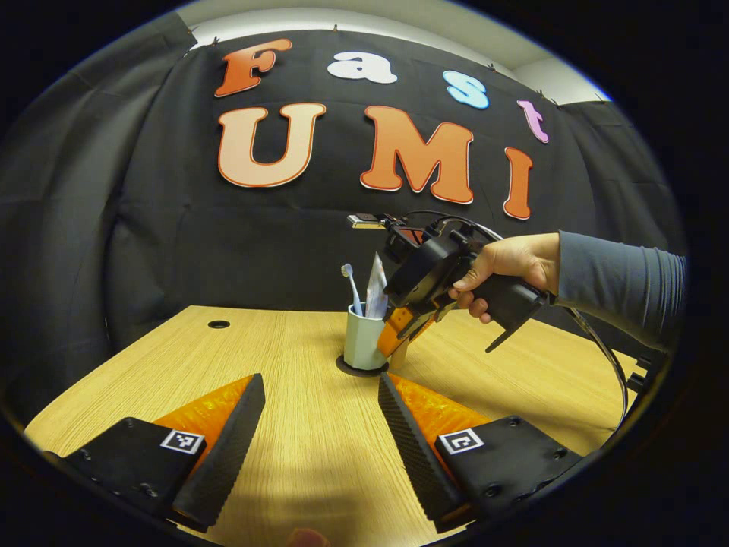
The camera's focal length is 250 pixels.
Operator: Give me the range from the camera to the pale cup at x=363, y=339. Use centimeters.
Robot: ~38.7 cm
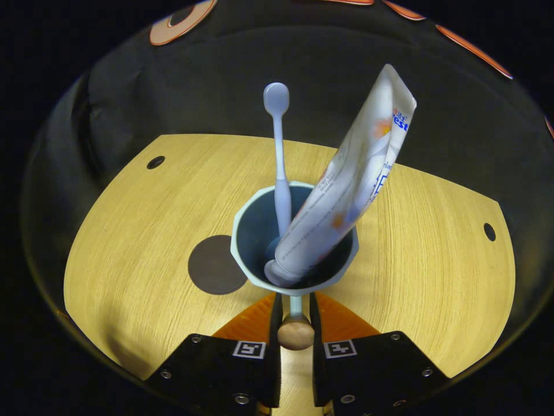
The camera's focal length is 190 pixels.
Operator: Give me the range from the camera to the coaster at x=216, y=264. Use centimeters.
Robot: ~21.4 cm
